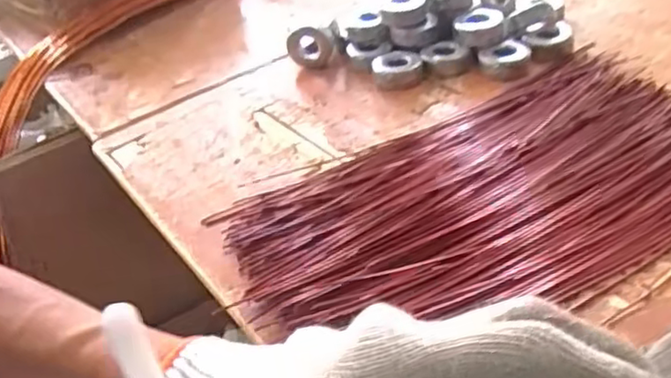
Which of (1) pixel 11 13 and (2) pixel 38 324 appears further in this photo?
(1) pixel 11 13

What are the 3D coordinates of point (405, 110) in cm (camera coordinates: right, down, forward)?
(6.9, -7.8, 67.4)

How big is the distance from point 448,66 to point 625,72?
0.168 meters

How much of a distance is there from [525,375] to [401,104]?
490 mm

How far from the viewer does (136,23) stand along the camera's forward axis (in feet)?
3.139

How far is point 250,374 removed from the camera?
23.8 cm

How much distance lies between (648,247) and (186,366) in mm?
359

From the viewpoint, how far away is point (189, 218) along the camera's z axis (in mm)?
585

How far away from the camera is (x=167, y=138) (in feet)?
2.288

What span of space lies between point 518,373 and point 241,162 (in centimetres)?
46.5

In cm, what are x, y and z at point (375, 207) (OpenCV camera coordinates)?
(3.1, 1.5, 53.4)

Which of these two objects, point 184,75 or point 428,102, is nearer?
point 428,102

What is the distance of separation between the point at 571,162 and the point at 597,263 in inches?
4.28

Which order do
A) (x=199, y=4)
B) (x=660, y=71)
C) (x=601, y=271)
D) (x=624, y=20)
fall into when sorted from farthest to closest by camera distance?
(x=199, y=4)
(x=624, y=20)
(x=660, y=71)
(x=601, y=271)

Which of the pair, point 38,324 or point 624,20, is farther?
point 624,20

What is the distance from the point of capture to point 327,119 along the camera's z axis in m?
0.680

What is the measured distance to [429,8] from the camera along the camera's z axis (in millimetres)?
735

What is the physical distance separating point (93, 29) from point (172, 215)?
1.514ft

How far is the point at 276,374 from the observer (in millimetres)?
231

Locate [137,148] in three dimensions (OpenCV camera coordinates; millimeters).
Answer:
(-209, -42, 696)

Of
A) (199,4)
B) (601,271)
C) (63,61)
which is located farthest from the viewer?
(199,4)

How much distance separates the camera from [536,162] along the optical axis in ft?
1.833

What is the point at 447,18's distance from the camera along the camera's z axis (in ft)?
2.414
